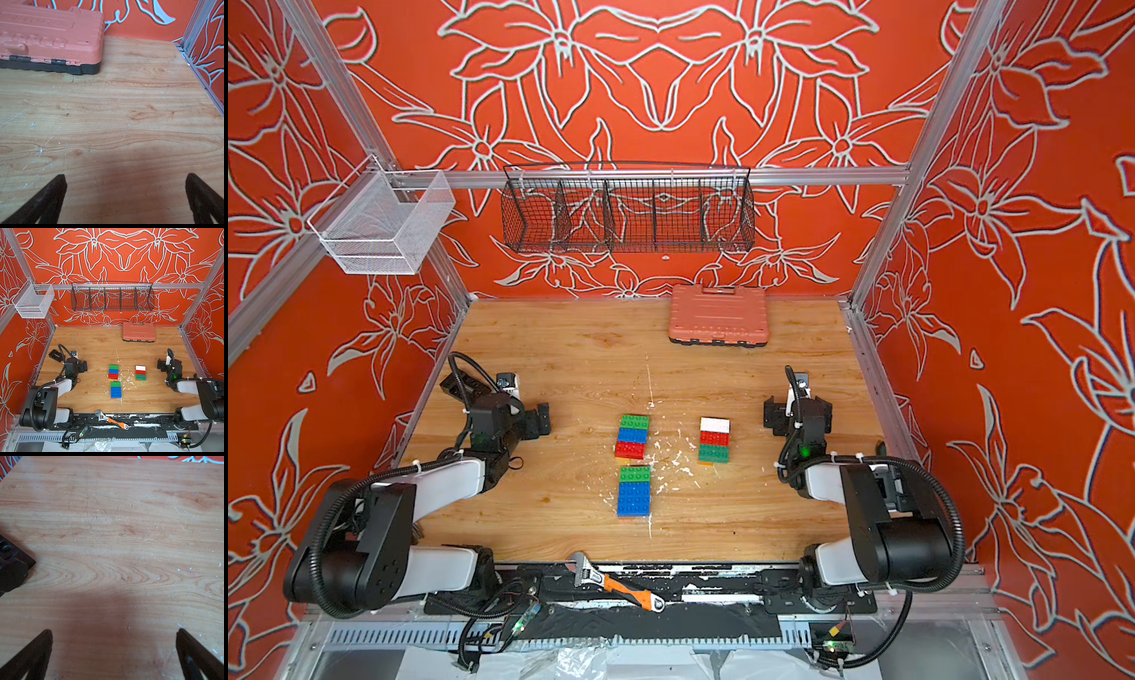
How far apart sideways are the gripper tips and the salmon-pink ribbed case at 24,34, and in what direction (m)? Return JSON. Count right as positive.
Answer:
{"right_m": -0.174}
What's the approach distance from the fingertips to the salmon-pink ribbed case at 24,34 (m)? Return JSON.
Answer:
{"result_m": 0.177}
